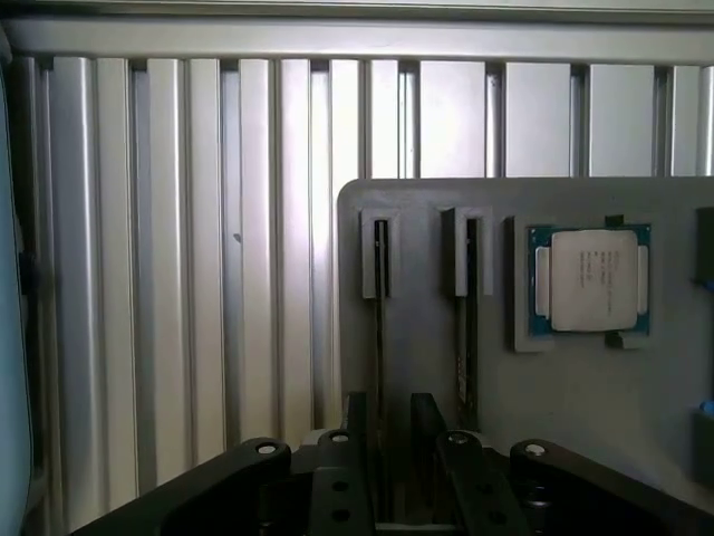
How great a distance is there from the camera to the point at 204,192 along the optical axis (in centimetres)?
19.8

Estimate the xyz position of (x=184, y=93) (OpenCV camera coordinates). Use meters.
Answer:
(-0.077, -0.081, 0.196)

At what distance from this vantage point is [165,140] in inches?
7.69

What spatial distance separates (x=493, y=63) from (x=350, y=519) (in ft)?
0.651

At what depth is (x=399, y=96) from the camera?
20.0cm

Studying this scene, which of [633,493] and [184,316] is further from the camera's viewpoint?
[184,316]

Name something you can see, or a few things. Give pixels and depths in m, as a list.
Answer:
- ram (382, 324): 0.187 m
- bench (167, 279): 0.198 m
- processor chip (589, 279): 0.182 m
- holder tray (580, 402): 0.198 m

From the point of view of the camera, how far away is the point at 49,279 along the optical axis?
19.4 centimetres

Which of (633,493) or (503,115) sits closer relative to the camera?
(633,493)

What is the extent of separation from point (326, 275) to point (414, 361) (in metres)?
0.055

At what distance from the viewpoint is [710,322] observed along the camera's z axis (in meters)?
0.199

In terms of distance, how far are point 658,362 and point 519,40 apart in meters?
0.161

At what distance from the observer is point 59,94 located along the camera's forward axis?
0.633 feet

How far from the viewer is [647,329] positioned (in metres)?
0.188

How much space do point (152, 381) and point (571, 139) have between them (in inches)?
8.81

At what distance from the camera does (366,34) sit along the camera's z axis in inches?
7.74

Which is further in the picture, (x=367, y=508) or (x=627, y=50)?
(x=627, y=50)

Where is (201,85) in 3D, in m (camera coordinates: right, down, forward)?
(-0.069, -0.084, 0.196)
